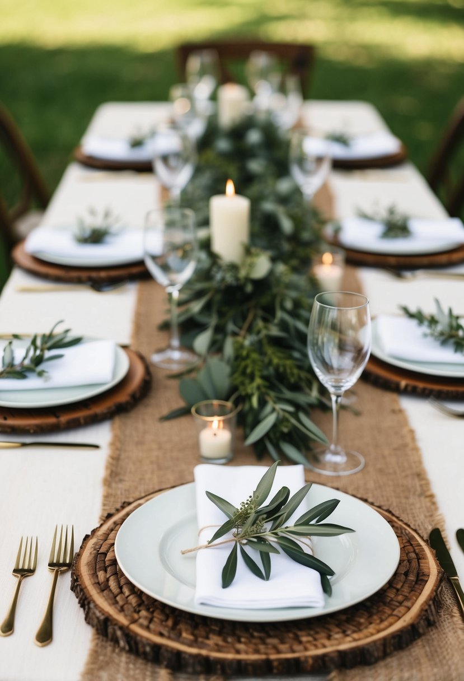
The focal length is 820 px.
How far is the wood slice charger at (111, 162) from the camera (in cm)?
260.2
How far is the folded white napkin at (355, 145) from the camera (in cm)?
269.3
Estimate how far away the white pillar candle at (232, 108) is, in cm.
272.5
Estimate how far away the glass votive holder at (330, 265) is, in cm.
165.8
